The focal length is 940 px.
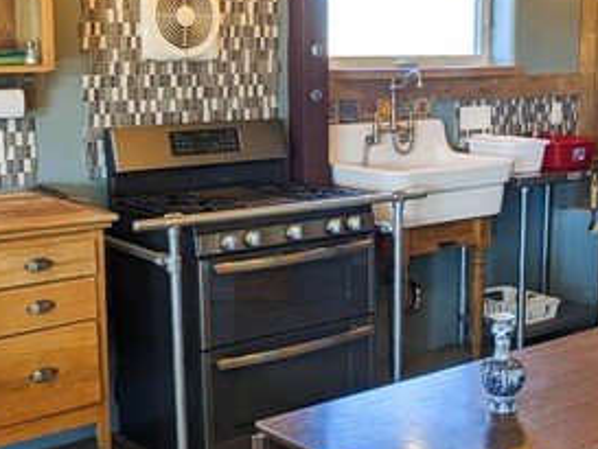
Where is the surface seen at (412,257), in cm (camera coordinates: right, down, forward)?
(52, 15, 425)

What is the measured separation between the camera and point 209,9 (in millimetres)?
3677

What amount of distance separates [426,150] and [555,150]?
2.01 ft

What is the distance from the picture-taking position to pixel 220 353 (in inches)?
126

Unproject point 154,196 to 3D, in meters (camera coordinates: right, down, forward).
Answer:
(-0.54, -0.11, 3.59)

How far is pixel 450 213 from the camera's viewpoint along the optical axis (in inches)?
156

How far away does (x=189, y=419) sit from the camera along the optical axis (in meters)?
3.23

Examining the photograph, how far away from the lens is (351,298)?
3495 millimetres

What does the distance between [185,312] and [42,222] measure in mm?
555

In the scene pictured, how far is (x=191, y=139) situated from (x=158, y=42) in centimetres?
39

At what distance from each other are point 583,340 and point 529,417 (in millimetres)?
570

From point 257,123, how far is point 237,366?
1.11 metres

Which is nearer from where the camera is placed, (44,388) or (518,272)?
(44,388)

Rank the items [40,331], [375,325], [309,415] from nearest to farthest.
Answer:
1. [309,415]
2. [40,331]
3. [375,325]

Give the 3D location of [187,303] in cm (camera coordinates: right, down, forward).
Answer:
(-36, 25, 313)

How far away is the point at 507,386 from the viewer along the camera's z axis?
186 centimetres

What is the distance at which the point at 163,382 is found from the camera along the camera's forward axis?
131 inches

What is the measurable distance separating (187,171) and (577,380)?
1.99m

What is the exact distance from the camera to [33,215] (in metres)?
2.94

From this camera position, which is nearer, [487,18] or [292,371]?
[292,371]

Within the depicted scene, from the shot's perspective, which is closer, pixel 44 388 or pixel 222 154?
pixel 44 388

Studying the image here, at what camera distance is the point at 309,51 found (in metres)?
3.89

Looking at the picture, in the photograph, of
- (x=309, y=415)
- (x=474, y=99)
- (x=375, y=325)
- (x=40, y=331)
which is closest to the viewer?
(x=309, y=415)
